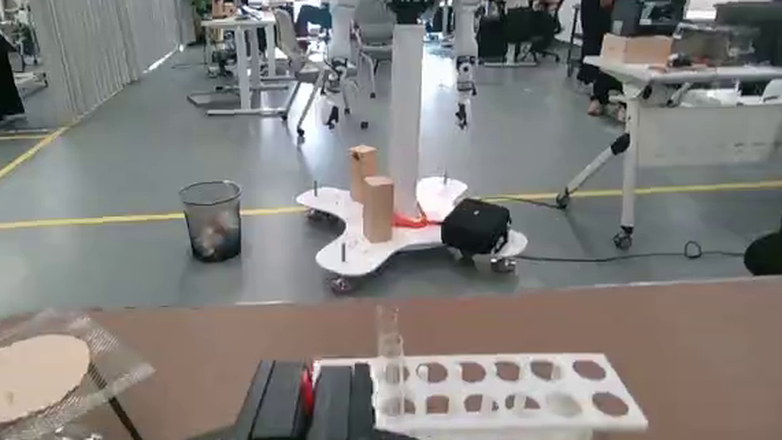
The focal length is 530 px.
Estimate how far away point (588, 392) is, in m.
0.365
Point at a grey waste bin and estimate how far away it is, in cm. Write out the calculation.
Location: (211, 203)
Opposite edges: (210, 182), (210, 261)
Size in pixels = 261 − 182 = 79 px
Physical size ≈ 34.0 cm
Depth = focal length × physical size / size in pixels = 530 × 34.0 / 79 = 228.1 cm
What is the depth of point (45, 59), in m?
4.038
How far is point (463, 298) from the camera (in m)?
0.643
